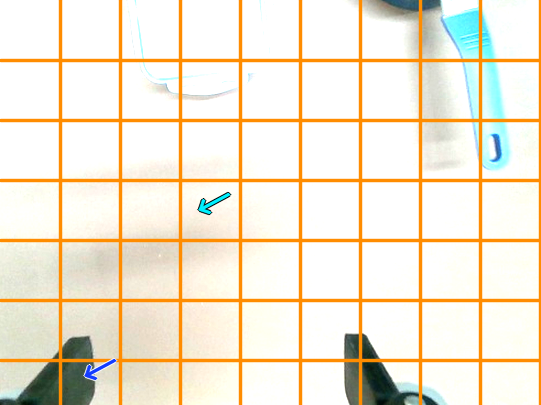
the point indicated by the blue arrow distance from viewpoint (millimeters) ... 143
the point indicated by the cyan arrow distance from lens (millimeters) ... 519
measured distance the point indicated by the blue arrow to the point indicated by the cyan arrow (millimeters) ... 380
